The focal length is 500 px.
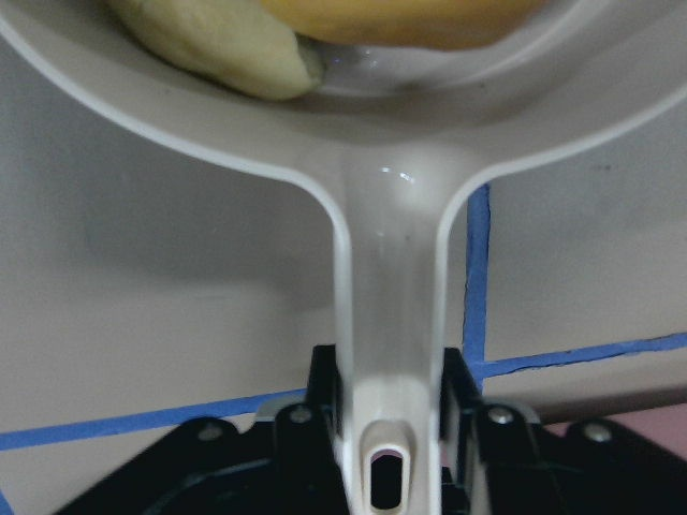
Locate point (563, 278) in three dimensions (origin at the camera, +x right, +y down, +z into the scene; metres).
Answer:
(0.096, 0.010, 0.222)

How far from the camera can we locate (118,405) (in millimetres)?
218

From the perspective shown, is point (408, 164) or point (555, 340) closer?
point (408, 164)

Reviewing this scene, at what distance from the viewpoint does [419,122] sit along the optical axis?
164mm

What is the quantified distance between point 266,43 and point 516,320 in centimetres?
15.8

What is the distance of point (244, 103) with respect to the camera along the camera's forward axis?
158 millimetres

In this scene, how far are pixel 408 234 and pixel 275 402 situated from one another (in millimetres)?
60

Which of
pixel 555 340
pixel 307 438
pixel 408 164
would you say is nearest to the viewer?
pixel 307 438

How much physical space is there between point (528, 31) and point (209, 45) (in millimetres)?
105

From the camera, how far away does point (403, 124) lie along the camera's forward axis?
16.3cm

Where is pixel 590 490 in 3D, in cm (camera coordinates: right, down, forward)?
(4.5, 4.3, 9.1)

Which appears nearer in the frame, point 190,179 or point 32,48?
point 32,48

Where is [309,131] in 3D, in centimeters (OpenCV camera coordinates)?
(-1.2, -4.0, 15.7)

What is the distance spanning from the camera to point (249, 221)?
19.6 centimetres

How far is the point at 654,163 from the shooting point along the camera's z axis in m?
0.208

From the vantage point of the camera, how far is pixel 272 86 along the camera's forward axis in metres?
0.157

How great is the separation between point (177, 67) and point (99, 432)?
0.165m

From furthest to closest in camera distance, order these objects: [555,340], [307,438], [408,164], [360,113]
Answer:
[555,340] → [360,113] → [408,164] → [307,438]

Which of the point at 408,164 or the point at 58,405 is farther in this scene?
the point at 58,405

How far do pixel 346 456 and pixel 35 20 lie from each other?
0.140 meters

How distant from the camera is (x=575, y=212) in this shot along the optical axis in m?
0.211

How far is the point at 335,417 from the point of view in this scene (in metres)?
0.124

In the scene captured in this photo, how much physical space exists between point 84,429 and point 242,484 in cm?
16.4
